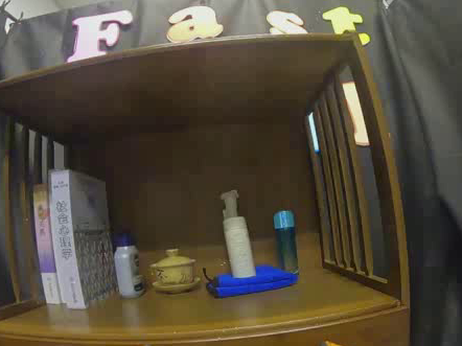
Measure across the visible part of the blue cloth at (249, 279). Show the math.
Real span ~ 14.0 cm
Edge pixels: (206, 288), (288, 272)
Apparent span = sqrt((288 - 206)**2 + (288 - 272)**2) = 84 px
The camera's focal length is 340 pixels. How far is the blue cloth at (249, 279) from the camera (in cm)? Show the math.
Depth = focal length * real span / apparent span = 340 * 14.0 / 84 = 56.7 cm
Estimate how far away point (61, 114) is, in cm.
53.8
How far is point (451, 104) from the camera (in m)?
1.03
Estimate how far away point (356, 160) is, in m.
0.47
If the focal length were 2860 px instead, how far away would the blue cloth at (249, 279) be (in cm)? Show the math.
Depth = focal length * real span / apparent span = 2860 * 14.0 / 84 = 476.7 cm
